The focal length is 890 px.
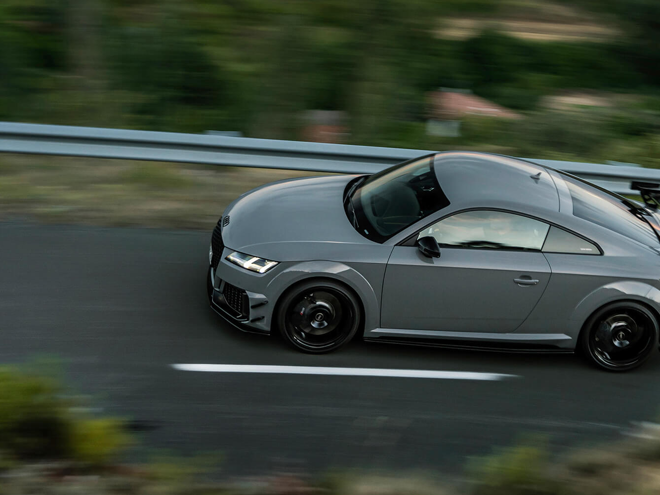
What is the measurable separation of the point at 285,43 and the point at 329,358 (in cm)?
711

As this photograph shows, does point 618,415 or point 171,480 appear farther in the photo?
point 618,415

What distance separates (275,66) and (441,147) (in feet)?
8.60

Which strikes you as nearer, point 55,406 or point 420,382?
point 55,406

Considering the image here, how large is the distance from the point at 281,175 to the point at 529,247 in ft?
14.6

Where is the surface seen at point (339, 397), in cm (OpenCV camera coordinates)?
(6, 102, 604)

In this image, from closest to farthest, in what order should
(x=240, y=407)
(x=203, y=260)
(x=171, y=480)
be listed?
(x=171, y=480) < (x=240, y=407) < (x=203, y=260)

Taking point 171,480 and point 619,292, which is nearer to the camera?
point 171,480

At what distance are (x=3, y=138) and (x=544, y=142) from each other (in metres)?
7.77

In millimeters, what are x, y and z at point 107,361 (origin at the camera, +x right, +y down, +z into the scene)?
(-1558, 800, 6312)

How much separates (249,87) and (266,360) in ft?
27.0

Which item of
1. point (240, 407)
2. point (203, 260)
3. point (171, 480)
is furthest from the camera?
point (203, 260)

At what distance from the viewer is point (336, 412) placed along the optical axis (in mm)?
5878

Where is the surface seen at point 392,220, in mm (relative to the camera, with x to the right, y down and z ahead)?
(474, -206, 6672)

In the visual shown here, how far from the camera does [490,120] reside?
14.4 meters

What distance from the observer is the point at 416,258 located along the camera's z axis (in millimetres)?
6411

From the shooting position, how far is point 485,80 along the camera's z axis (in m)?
21.6

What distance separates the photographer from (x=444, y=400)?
6.16 meters

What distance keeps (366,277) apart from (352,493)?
6.40 ft

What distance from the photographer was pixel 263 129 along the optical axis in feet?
39.8

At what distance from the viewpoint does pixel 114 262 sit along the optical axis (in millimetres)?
7899

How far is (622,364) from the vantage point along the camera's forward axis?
6.74m

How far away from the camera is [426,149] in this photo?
37.5 feet
